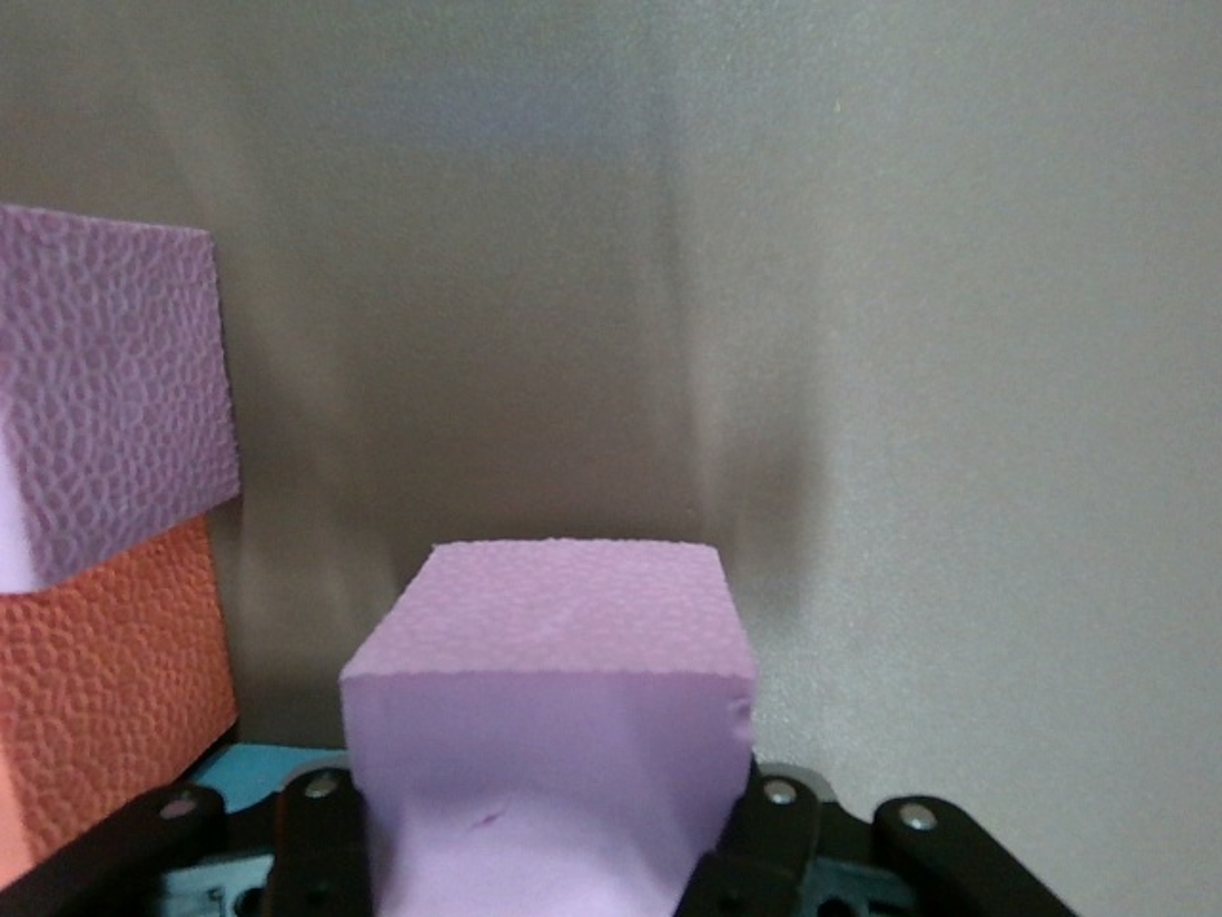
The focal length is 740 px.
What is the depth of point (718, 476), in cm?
16.3
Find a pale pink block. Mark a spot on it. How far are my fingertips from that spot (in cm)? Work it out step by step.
Where the fingertips would meet: at (570, 746), depth ≈ 16.4 cm
Pale pink block: at (117, 419), depth ≈ 13.0 cm
Forward = object depth - fingertip depth = 13.0 - 16.4 = -3.4 cm
Right of the fingertips ≈ -7.8 cm
Down from the fingertips ≈ -7.1 cm
Distance = sqrt(forward^2 + right^2 + down^2) = sqrt((-3.4)^2 + (-7.8)^2 + (-7.1)^2) = 11.1 cm
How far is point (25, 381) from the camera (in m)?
0.112
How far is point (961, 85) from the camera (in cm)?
14.2
